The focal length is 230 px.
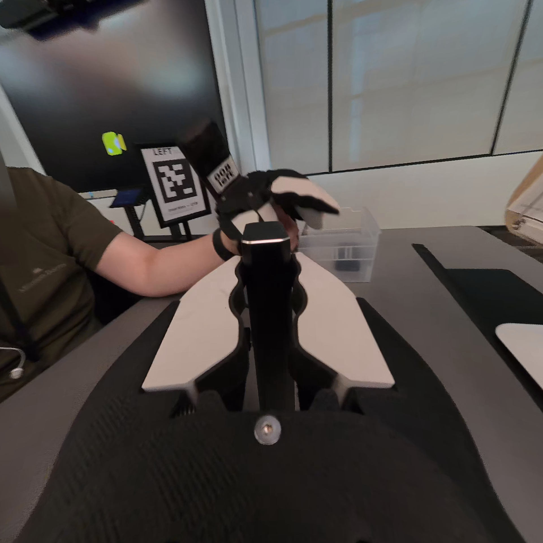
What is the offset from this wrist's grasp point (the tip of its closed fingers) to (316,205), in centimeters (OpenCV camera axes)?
(4.3, -5.5, 6.8)

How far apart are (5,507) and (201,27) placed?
5.726 feet

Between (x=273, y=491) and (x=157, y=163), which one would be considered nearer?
(x=273, y=491)

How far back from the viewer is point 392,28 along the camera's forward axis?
81.29 inches

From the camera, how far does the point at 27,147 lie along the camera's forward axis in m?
2.866

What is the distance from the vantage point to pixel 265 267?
0.366 feet

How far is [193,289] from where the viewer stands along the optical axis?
10.0 cm

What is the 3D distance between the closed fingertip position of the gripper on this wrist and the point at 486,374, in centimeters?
27.1

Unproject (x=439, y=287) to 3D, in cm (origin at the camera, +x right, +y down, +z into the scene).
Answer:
(28.7, 2.7, 38.8)

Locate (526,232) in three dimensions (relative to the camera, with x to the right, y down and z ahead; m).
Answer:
(0.244, -0.037, 0.218)

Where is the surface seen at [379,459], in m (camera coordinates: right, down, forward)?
(0.022, 0.038, 0.046)

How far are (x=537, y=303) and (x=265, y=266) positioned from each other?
1.449 feet

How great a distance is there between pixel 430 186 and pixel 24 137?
4.853 m

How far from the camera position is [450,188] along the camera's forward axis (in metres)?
2.408

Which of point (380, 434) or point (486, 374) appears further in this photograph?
point (486, 374)

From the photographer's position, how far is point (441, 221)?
8.380 ft

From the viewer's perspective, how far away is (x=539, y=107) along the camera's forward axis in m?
2.035

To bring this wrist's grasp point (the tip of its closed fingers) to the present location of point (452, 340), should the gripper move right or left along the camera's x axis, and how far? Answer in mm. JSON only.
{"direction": "right", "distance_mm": 228}

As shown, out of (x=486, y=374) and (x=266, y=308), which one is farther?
(x=486, y=374)

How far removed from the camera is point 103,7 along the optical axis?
48.71 inches

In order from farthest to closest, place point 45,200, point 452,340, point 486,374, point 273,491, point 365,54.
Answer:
point 365,54 → point 45,200 → point 452,340 → point 486,374 → point 273,491

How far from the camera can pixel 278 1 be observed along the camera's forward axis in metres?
2.175

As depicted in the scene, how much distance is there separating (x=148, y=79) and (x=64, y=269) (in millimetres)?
1484

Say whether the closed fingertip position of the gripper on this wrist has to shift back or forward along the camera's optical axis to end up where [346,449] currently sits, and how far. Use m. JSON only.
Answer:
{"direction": "back", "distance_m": 0.098}

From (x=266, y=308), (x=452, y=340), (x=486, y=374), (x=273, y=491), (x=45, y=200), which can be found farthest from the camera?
(x=45, y=200)

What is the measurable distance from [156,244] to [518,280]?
219.4 cm

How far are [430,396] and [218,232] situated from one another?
0.366 metres
